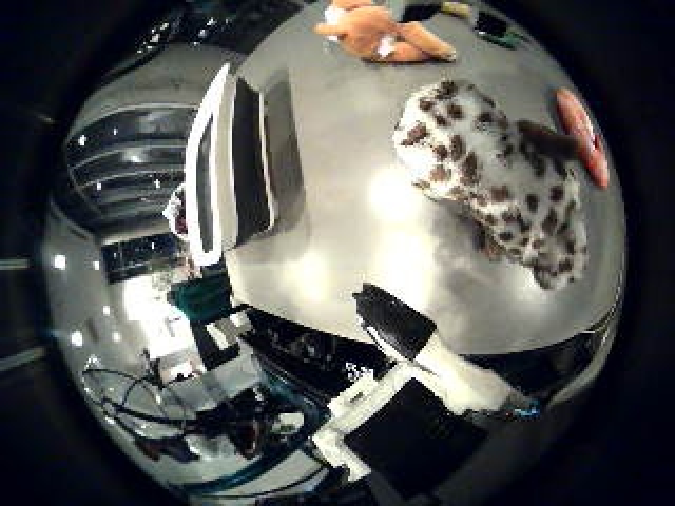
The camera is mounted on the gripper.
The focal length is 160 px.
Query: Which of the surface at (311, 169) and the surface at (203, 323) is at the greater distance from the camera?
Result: surface at (203, 323)
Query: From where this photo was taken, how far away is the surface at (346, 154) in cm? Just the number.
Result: 18.1
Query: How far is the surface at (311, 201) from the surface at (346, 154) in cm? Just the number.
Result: 8.4
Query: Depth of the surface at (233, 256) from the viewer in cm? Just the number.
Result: 46.2
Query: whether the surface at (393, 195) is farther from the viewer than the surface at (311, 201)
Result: no
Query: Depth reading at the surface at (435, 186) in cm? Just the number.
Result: 9.2
